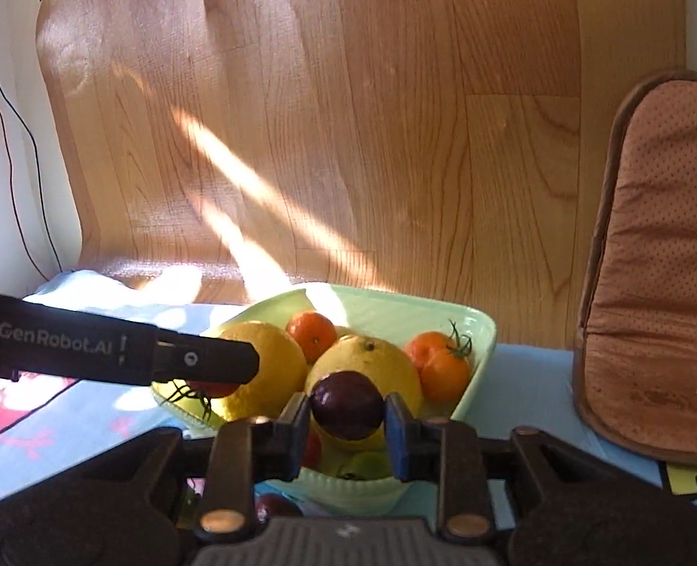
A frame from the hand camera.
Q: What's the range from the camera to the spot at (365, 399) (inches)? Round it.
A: ~5 inches
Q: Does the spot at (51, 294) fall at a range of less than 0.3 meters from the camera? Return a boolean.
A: false
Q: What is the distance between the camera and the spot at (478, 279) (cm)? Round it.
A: ~36 centimeters
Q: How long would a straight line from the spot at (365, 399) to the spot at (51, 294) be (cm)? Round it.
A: ~56 centimeters
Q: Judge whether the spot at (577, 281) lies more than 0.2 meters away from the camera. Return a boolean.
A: true
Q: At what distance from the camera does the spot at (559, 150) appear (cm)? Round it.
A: ~28 centimeters
